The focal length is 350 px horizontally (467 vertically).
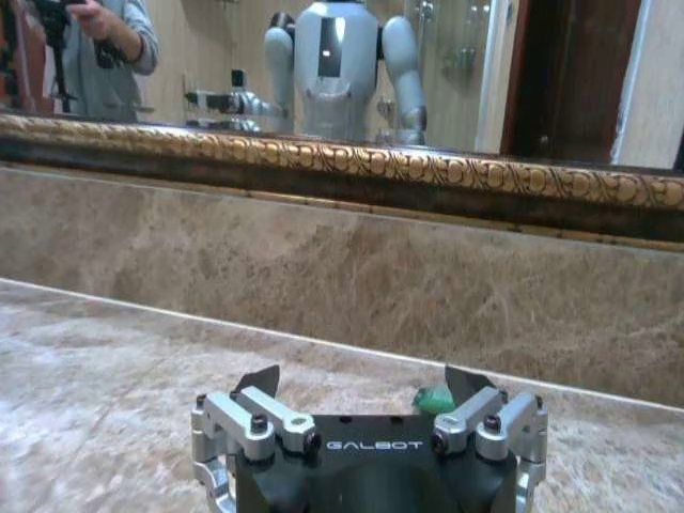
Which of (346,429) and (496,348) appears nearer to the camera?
(346,429)

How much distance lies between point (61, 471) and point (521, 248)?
432mm

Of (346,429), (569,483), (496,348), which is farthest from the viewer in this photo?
(496,348)

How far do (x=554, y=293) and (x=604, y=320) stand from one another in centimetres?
5.5

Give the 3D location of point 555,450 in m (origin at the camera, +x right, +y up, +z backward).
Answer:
(0.188, -0.125, -0.307)

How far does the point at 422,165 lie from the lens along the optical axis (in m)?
0.36

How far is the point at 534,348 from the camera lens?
1.261ft

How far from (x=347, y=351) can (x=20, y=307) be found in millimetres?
422

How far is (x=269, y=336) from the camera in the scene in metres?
0.43

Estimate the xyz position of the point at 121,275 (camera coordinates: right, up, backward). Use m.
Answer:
(-0.300, -0.012, -0.464)

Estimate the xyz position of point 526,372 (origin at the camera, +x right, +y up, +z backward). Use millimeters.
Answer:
(206, -92, -390)

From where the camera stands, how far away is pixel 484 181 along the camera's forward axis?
355 mm

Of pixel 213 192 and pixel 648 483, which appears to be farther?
pixel 213 192

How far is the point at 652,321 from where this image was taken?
14.05 inches

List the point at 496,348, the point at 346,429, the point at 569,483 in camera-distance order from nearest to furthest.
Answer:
the point at 346,429 → the point at 569,483 → the point at 496,348

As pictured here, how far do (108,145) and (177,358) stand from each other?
8.83 inches

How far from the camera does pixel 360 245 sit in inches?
15.80

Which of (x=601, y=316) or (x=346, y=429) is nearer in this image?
(x=346, y=429)

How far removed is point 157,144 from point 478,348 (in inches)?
16.30

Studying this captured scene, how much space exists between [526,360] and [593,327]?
0.238ft

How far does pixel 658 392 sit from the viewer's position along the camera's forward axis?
367 millimetres

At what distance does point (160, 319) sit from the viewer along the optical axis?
445 millimetres

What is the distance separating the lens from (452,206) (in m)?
0.38
